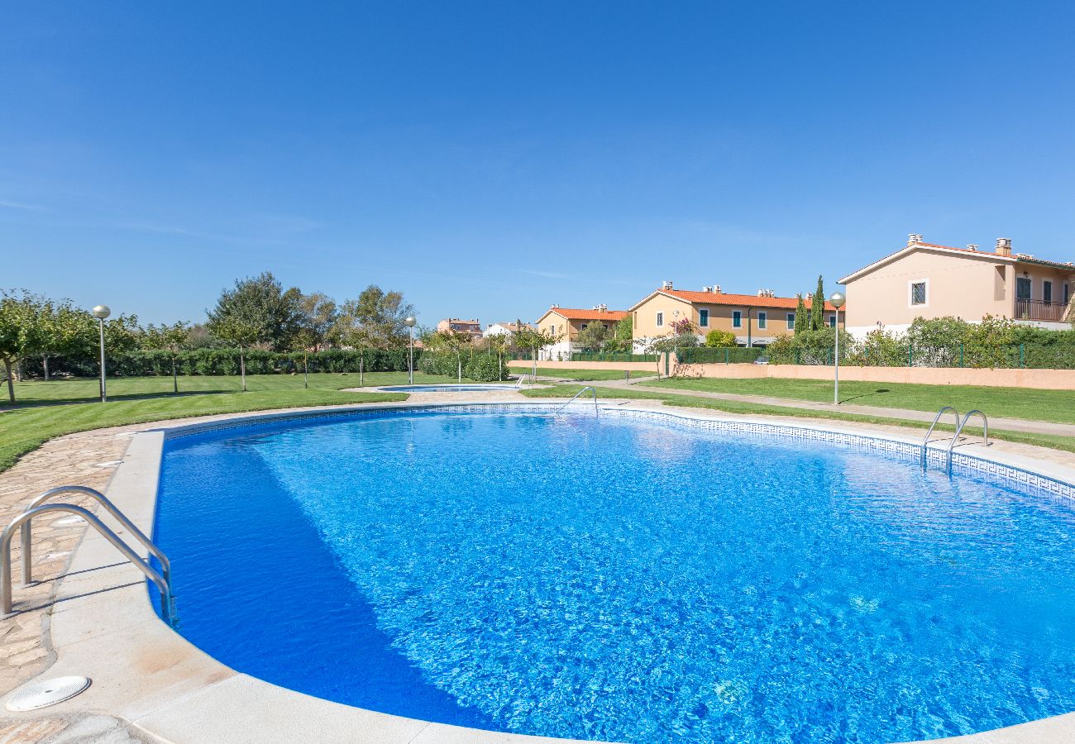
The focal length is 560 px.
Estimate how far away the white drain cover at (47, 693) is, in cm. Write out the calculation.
Edges: (5, 703), (90, 682)
Physical size ≈ 41.0 cm
Apparent size = √((90 - 5)² + (703 - 682)²) = 88 px
Depth = focal length × physical size / apparent size = 560 × 41.0 / 88 = 260.9 cm
